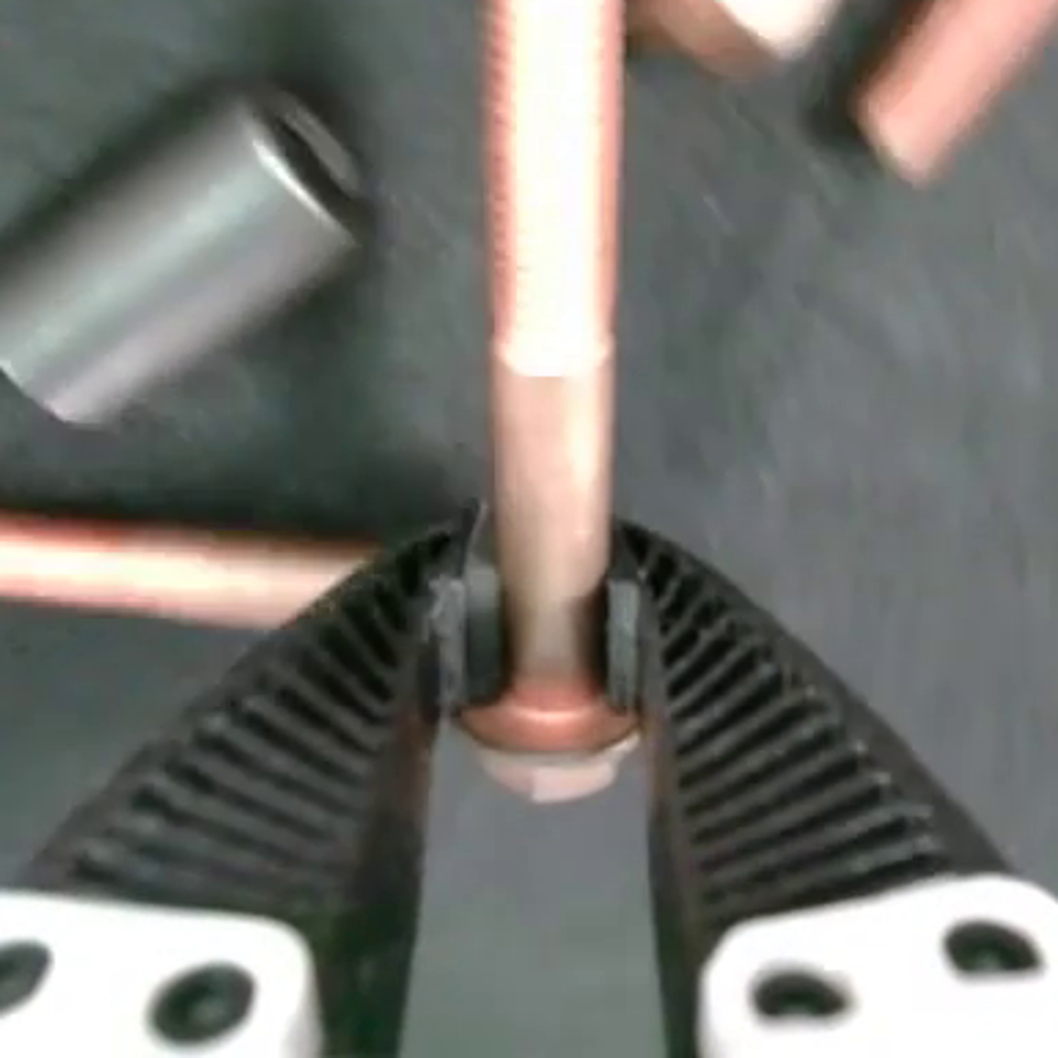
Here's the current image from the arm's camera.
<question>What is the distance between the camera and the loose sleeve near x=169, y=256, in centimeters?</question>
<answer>Somewhere near 11.1 centimeters.</answer>
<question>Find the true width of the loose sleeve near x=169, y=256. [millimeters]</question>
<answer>Somewhere near 18 millimeters.</answer>
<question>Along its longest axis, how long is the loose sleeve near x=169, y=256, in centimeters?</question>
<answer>That's around 3.8 centimeters.</answer>
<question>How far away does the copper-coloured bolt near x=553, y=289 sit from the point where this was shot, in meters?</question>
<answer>Approximately 0.102 meters.</answer>
